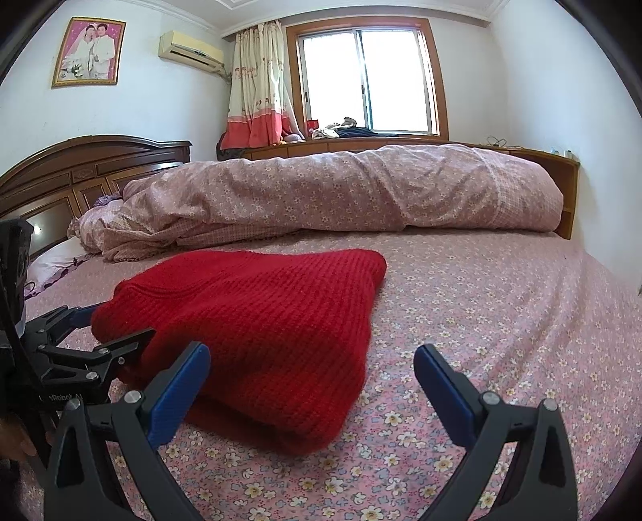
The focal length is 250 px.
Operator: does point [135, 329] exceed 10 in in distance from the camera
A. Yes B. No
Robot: B
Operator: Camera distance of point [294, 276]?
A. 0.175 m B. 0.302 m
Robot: A
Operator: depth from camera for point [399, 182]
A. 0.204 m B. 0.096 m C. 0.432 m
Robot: C
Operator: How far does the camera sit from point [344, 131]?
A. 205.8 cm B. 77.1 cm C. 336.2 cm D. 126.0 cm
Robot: A
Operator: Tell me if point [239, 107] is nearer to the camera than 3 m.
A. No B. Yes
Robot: B
